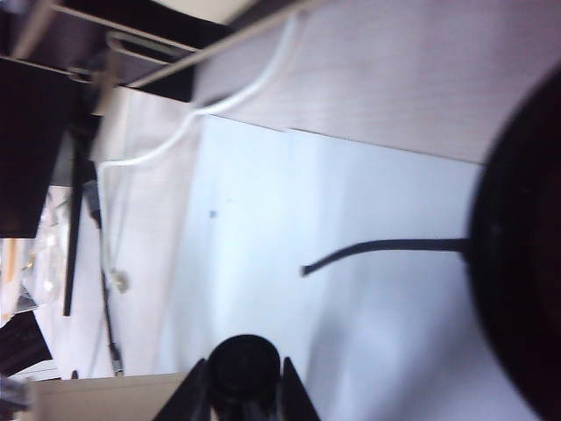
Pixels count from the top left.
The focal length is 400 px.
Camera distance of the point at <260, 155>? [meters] The point at <260, 155> sits about 0.217 m away.
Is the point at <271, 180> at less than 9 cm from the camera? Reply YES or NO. NO.
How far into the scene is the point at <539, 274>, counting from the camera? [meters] Somewhere near 0.099 m.
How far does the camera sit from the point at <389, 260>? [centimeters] 14.4 cm from the camera.
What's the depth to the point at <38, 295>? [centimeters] It's roughly 80.2 cm from the lens.
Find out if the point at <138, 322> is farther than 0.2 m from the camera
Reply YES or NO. YES.
